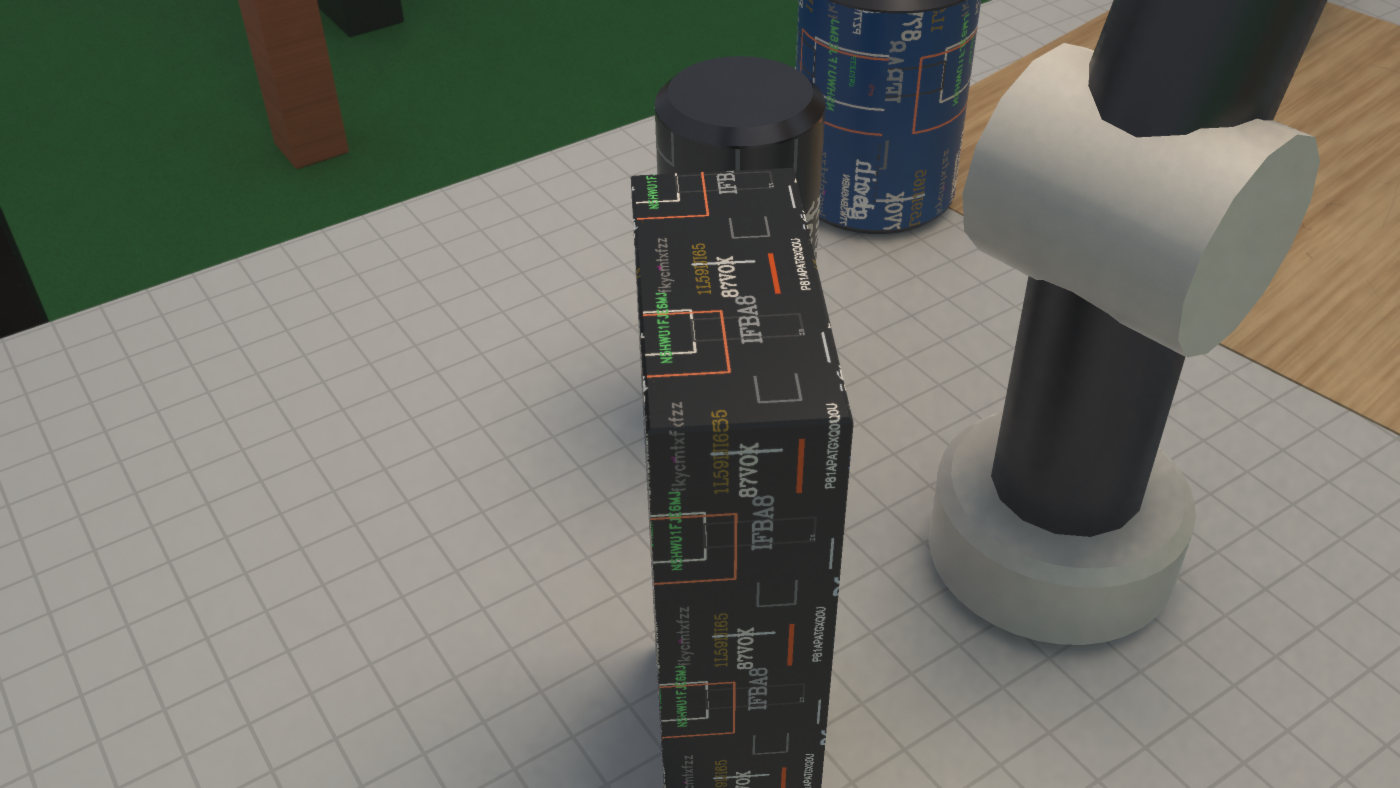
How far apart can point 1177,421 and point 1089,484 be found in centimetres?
12.3

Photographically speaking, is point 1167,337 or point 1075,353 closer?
point 1167,337

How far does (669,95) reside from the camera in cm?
40.9

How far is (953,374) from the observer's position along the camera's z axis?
515 millimetres

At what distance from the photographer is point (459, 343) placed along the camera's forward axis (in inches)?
20.96

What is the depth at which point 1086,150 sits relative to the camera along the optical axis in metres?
0.33

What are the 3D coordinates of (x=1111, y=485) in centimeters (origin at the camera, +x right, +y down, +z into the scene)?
(12.1, 2.7, 39.0)

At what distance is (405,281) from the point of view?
1.851 feet

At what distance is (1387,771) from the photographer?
0.38m

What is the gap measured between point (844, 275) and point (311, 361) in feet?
0.72

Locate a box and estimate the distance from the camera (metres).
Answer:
(739, 475), 0.248 metres

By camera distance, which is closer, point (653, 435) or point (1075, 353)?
point (653, 435)

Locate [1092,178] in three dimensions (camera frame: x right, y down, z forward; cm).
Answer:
(9.7, -5.3, 32.7)

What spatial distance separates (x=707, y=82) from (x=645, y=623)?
0.564ft

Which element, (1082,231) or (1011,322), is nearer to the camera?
(1082,231)

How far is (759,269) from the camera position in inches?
10.85

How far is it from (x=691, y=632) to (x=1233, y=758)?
0.649 ft

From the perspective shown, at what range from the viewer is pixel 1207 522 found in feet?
1.49
